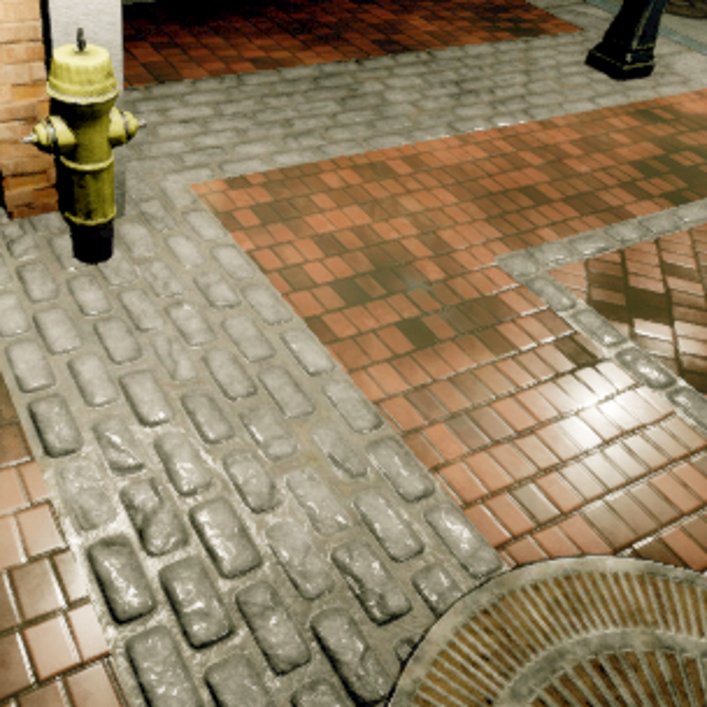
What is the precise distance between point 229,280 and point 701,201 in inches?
119

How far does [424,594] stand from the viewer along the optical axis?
2.43 metres

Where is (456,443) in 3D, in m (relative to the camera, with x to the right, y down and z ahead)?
(0.38, 0.34, 2.97)

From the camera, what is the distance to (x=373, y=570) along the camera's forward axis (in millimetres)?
2457

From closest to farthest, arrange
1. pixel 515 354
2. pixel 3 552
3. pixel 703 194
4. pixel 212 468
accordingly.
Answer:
1. pixel 3 552
2. pixel 212 468
3. pixel 515 354
4. pixel 703 194

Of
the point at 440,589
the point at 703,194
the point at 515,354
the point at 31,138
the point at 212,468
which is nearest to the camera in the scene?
the point at 440,589

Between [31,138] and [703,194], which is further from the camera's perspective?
[703,194]

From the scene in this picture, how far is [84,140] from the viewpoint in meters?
2.90

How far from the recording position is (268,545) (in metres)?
2.44

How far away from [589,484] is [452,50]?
434 centimetres

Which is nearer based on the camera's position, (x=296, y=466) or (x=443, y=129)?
(x=296, y=466)

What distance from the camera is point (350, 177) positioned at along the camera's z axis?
437cm

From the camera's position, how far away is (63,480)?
2.45 metres

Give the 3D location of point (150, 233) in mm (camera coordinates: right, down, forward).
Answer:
(-1024, -599, 3588)

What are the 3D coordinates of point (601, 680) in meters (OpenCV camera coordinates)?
(0.71, 0.96, 2.34)

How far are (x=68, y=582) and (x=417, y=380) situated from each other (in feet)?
5.29

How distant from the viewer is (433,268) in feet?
12.5

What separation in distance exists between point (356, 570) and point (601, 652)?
76 centimetres

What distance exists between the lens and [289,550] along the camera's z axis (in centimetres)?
244

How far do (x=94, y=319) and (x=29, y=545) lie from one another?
110 cm

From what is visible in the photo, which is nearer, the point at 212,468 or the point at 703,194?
the point at 212,468

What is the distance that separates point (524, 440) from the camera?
120 inches

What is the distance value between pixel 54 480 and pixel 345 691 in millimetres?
1162
